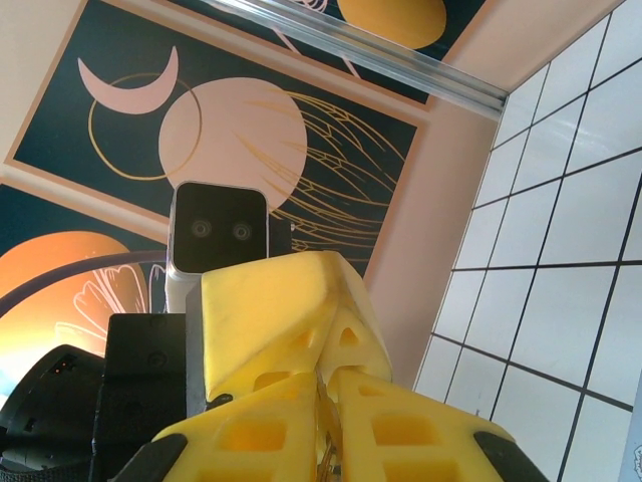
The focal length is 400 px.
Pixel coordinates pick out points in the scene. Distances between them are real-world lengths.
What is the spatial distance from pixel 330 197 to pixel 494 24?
0.35 metres

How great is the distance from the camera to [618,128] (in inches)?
14.01

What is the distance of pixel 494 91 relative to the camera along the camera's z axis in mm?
692

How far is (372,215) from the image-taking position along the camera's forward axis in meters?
0.69

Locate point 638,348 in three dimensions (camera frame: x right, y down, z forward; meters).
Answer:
(0.210, 0.069, 0.260)

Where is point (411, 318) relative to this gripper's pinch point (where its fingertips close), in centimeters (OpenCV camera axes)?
(14.8, 8.7, 56.1)

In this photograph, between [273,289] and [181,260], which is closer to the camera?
[273,289]

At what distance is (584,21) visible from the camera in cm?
48.7

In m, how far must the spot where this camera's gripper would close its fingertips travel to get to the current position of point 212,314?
0.03

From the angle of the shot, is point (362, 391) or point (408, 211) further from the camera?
point (408, 211)

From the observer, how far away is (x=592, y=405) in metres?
0.28

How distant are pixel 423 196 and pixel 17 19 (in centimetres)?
74.1

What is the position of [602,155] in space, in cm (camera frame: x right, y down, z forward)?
(26.1, -8.3, 36.3)

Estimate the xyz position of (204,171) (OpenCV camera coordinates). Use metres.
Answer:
(-0.196, -0.124, 0.664)

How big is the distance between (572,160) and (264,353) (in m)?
0.43

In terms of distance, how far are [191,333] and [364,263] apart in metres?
0.58

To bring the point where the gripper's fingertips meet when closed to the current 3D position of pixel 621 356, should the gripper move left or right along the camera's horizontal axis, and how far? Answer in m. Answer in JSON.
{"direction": "right", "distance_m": 0.205}

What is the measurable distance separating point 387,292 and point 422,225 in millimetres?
132

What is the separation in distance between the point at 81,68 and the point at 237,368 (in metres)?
0.76

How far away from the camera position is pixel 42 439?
176 mm

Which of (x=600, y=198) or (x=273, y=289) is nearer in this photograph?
(x=273, y=289)

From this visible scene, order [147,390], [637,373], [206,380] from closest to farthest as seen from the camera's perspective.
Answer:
[206,380] < [147,390] < [637,373]

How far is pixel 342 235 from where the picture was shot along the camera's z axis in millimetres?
678

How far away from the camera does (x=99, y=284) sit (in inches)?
24.93

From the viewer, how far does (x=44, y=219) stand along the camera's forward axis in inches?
24.93

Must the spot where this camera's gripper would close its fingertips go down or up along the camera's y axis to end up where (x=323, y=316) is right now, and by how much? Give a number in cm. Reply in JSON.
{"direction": "up", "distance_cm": 1.9}

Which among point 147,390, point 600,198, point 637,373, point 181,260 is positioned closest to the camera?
point 147,390
